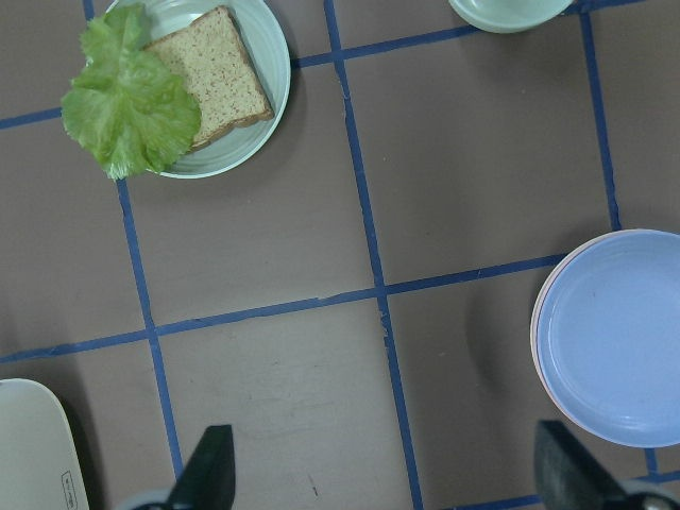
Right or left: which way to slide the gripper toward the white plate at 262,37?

left

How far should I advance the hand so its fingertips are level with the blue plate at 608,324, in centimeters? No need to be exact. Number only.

33

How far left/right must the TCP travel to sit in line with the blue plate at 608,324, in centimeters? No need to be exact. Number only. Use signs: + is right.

25

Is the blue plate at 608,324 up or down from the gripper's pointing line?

down

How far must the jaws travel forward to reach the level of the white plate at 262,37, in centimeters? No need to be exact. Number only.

36

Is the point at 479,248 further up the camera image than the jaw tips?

yes

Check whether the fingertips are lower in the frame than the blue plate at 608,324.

yes

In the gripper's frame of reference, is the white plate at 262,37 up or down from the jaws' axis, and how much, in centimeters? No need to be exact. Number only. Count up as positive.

24

